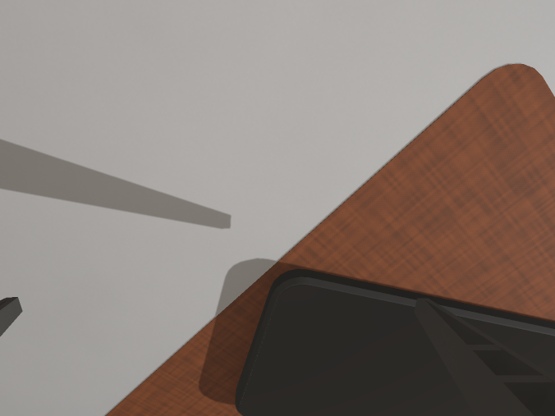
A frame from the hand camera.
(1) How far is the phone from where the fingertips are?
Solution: It's 69 millimetres.
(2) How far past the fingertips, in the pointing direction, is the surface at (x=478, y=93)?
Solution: 25 millimetres.
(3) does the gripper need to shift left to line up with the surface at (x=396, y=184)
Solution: No
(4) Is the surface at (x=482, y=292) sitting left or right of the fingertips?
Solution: Going by the photo, right.
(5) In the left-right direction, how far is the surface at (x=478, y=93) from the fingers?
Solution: Roughly 74 millimetres right for the surface at (x=478, y=93).
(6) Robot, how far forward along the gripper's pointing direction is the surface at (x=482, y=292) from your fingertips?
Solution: 28 millimetres along the approach axis.
